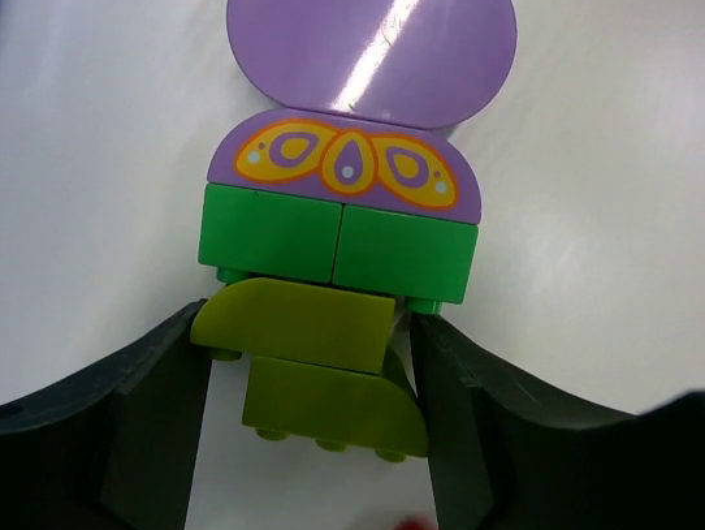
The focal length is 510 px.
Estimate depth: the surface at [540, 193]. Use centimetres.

14.6 centimetres

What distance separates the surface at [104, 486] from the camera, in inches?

3.0 inches

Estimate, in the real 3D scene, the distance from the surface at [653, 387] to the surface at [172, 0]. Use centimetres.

18.0 centimetres

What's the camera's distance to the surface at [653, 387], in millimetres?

158 millimetres

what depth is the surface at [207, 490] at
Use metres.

0.163 metres

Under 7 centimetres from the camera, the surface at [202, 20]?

no

